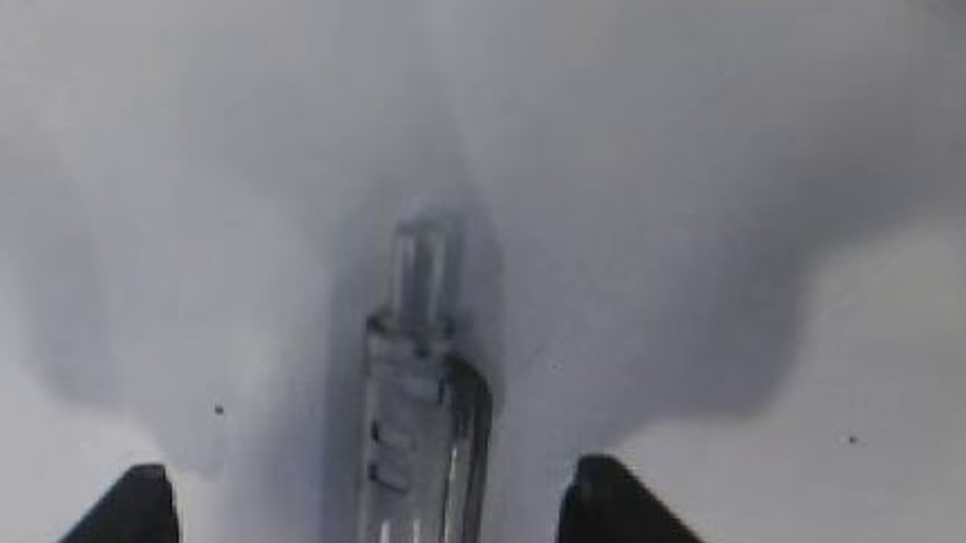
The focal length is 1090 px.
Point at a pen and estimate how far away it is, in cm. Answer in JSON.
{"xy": [423, 398], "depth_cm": 12.7}
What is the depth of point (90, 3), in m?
0.13
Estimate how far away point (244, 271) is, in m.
0.13
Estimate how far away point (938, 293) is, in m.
0.13
